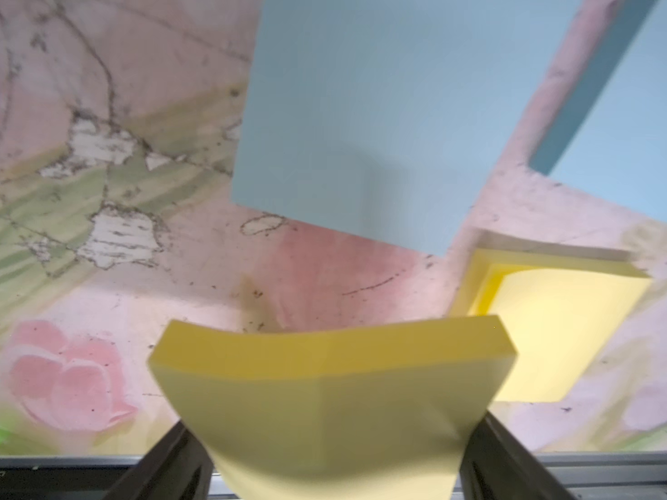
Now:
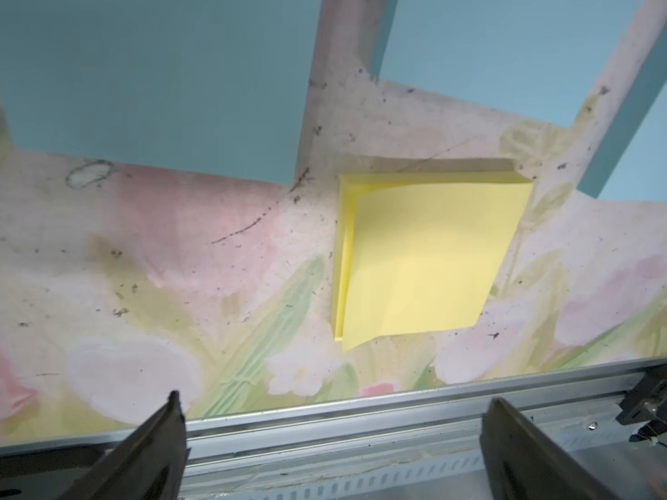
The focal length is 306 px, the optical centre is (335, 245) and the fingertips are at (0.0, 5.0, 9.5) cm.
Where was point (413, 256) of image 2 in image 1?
[526, 331]
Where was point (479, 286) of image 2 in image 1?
[575, 365]
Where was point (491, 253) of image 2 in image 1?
[595, 337]
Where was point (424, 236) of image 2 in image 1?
[542, 314]
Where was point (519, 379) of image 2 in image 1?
[577, 455]
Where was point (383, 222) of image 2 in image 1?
[513, 299]
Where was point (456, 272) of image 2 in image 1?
[559, 350]
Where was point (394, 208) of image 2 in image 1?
[526, 287]
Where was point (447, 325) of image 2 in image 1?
[535, 398]
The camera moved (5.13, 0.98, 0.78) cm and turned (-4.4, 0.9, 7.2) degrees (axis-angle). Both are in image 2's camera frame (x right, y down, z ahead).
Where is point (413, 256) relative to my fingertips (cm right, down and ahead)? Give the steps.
Same point in image 1: (526, 331)
Lens distortion: small
With the camera's turn undone = (526, 331) rotated by (4.4, -0.9, -7.2) degrees = (524, 282)
Shift in x = 524 - 413 = 111 px
Pixels from centre = 524 - 335 = 189 px
Depth = (focal length · move right - pixels from centre · move ahead) / shift = (306 · 5.13 - 189 · 0.78) / 111 = (1569.78 - 147.42) / 111 = 1422.36 / 111 = 12.8 cm
Right of the camera = (x - centre x) · depth / focal length = (413 - 335) · 12.8 / 306 = 3.3 cm
Down from the camera = (y - centre y) · depth / focal length = (256 - 245) · 12.8 / 306 = 0.5 cm
From the fingertips = (right, down, depth) - fingertips = (3.3, 0.5, 12.8) - (0.0, 5.0, 9.5) = (3.3, -4.5, 3.3) cm
If I closed now, would that point be between the fingertips? no
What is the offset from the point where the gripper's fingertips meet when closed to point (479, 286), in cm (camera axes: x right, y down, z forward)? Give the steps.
Same point in image 1: (575, 365)
Lens distortion: small
With the camera's turn undone = (575, 365) rotated by (4.4, -0.9, -7.2) degrees = (573, 308)
Shift in x = 573 - 479 = 94 px
Pixels from centre = 573 - 335 = 238 px
Depth = (focal length · move right - pixels from centre · move ahead) / shift = (306 · 5.13 - 238 · 0.78) / 94 = (1569.78 - 185.64) / 94 = 1384.14 / 94 = 14.7 cm
Right of the camera = (x - centre x) · depth / focal length = (479 - 335) · 14.7 / 306 = 6.9 cm
Down from the camera = (y - centre y) · depth / focal length = (286 - 245) · 14.7 / 306 = 2.0 cm
From the fingertips = (right, down, depth) - fingertips = (6.9, 2.0, 14.7) - (0.0, 5.0, 9.5) = (6.9, -3.0, 5.2) cm
If I closed now, would that point be between the fingertips? no
